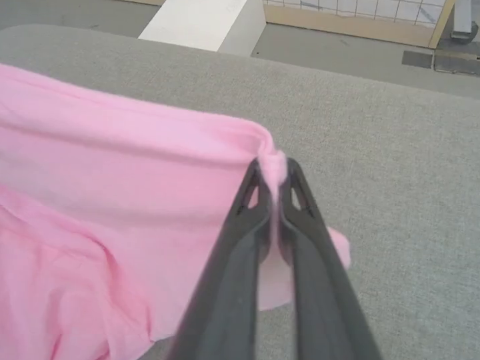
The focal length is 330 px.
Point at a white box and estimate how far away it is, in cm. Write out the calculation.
Position in the image: (207, 9)
Opposite edges: (164, 3), (265, 20)
Size in the image = √((265 - 164)² + (20 - 3)²) = 102 px
Physical size ≈ 27.4 cm
Depth = focal length · physical size / size in the image = 330 · 27.4 / 102 = 88.6 cm
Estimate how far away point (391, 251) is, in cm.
26.8
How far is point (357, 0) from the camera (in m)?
0.798
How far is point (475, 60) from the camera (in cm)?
79.3
